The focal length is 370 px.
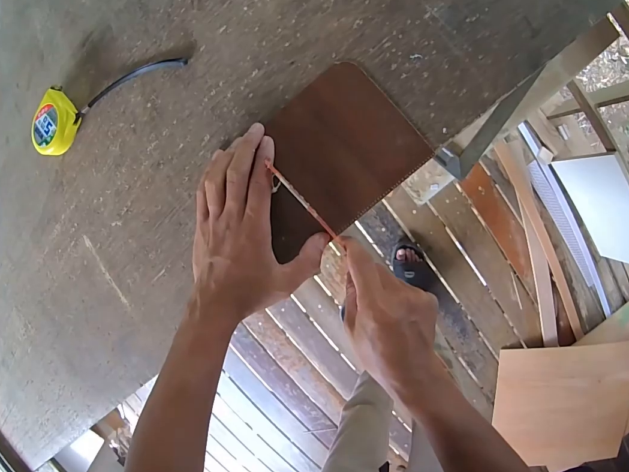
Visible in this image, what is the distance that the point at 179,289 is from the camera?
1.181 ft

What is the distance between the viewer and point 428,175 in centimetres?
52.3

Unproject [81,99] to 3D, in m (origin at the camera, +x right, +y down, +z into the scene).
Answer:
(-0.276, -0.157, 0.349)

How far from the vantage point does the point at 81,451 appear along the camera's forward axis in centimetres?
123.8

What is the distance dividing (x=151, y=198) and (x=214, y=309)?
0.451ft

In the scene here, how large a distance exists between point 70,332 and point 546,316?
4.279 ft

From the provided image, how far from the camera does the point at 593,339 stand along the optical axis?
3.340ft

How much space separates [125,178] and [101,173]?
37 mm

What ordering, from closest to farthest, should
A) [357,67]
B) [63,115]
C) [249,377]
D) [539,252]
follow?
[357,67]
[63,115]
[539,252]
[249,377]

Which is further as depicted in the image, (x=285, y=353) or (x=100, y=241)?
(x=285, y=353)

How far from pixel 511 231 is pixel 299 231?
3.159 ft

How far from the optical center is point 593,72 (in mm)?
3178

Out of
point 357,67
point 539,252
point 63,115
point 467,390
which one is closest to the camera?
point 357,67

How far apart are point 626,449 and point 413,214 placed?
1610 mm

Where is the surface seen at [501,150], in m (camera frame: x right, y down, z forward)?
(0.582, -0.267, 1.023)

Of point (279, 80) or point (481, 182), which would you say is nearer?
point (279, 80)

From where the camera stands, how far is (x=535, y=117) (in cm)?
95.3

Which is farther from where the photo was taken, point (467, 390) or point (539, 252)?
point (467, 390)

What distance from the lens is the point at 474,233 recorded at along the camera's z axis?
108.1 cm

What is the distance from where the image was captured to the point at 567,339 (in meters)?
1.051

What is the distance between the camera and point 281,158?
1.039ft

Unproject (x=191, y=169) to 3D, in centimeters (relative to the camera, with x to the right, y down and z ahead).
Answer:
(-11.7, -6.3, 33.5)

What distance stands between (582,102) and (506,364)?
0.890 meters
